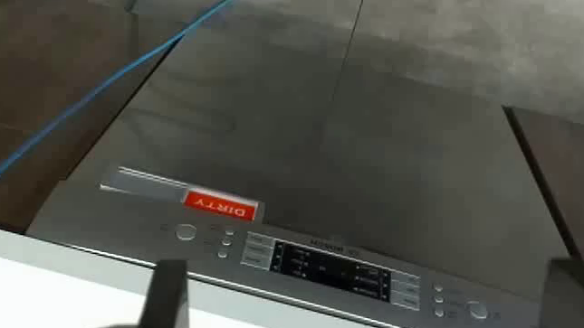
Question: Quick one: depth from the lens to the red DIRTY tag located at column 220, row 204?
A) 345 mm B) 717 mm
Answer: B

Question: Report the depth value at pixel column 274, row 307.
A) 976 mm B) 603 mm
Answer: B

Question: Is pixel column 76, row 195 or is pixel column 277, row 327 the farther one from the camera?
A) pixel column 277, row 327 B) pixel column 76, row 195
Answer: B

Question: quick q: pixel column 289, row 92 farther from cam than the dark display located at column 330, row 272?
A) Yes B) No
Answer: A

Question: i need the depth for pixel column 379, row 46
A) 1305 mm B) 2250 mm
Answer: A

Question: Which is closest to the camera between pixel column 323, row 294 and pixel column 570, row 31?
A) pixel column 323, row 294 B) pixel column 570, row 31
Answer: A

